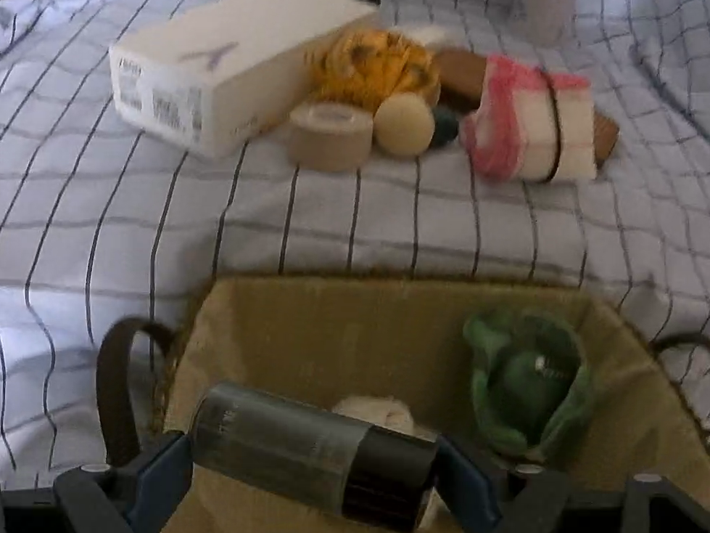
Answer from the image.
Question: Estimate the distance that separates the tan lined basket at (311, 314) and the beige ball at (401, 125).
1) 82 mm 2) 261 mm 3) 120 mm 4) 177 mm
Answer: 3

Question: Estimate the distance that separates the orange plush at (376, 62) and the beige tape roll at (328, 131).
1) 35 mm 2) 74 mm 3) 17 mm
Answer: 2

Question: Estimate the distance that separates the green soft toy at (525, 383) and the black cap at (390, 478).
1) 143 mm 2) 290 mm 3) 100 mm 4) 204 mm
Answer: 1

Question: Estimate the distance that separates the white box at (232, 62) and the pink-and-white folded cloth at (532, 121).
1) 684 mm 2) 170 mm 3) 270 mm 4) 430 mm
Answer: 2

Question: How broad is the black cap?
Answer: 19 mm

Question: Compare the depth of the beige ball and the green soft toy; which is closer to the camera?
1) the green soft toy 2) the beige ball
Answer: 1

Question: Give the depth of the black cap relative to the camera.
1) 123 mm 2) 63 mm 3) 469 mm 4) 240 mm
Answer: 1

